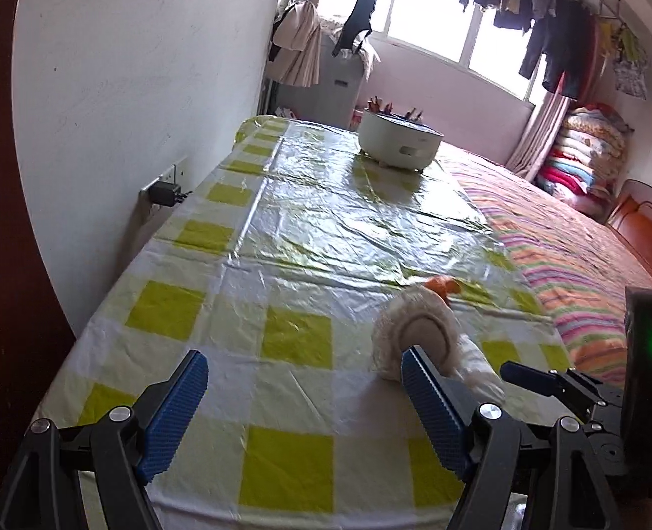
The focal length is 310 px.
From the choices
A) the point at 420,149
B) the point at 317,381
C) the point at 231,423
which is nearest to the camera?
the point at 231,423

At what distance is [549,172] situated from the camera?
85.65 inches

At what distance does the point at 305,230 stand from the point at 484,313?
9.65 inches

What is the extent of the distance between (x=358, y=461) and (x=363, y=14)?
6.705ft

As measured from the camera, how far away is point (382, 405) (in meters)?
0.209

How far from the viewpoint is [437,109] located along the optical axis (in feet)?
7.683

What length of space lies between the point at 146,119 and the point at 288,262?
0.462 metres

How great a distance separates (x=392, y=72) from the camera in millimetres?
2168

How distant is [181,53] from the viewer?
1.674ft

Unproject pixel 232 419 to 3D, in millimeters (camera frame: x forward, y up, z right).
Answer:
(170, -98, -58)

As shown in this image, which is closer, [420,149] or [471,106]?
[420,149]

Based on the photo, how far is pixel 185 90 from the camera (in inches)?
24.15

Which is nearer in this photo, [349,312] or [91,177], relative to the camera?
[349,312]

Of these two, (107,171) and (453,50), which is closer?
(107,171)

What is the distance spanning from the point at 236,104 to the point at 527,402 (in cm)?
129.0

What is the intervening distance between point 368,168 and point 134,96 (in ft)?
1.660

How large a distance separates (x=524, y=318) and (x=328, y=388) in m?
0.307

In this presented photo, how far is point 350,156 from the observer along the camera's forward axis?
0.692 m

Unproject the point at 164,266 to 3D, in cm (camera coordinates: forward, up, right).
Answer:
(25.9, -0.1, -15.1)

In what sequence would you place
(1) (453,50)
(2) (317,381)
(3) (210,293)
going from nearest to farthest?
1. (2) (317,381)
2. (3) (210,293)
3. (1) (453,50)

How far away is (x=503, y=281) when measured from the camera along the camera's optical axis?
16.49 inches

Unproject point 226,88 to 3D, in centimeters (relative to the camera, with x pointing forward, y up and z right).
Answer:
(90.5, 62.2, -33.6)

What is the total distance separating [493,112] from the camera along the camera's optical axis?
2300 millimetres
